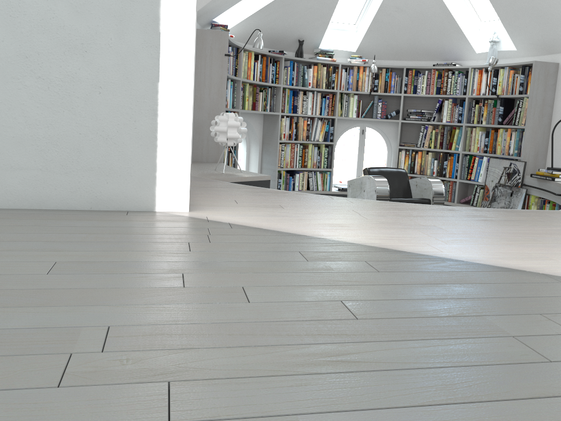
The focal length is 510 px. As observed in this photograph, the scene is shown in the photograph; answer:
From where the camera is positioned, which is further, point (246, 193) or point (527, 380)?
point (246, 193)

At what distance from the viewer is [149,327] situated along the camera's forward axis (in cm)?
118

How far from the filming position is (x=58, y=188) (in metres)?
2.43

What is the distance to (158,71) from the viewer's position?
2.43 m

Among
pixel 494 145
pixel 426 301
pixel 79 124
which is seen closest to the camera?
pixel 426 301

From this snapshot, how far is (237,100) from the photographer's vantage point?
6.26 metres

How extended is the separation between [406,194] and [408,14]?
2.62m

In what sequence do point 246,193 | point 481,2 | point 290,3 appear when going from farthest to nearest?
point 481,2 → point 290,3 → point 246,193

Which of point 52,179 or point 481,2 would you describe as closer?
point 52,179

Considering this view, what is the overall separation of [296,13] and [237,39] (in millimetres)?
842

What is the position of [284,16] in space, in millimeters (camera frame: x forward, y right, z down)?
(6522, 52, -2508)

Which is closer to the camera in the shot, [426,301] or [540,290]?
[426,301]

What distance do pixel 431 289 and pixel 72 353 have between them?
103cm

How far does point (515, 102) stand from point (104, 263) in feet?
21.1

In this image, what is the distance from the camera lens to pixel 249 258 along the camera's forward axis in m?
1.80

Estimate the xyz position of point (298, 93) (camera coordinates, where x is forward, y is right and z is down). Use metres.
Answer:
(7.25, 0.26, -1.68)

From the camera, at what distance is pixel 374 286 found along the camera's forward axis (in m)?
1.58

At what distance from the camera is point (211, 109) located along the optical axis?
532 centimetres

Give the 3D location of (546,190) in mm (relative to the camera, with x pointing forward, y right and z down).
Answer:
(5606, 2910, -219)

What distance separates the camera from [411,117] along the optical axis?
740cm

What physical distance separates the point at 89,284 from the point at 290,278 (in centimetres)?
59

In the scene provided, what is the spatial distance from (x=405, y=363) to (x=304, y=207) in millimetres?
1869

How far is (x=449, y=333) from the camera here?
4.11ft
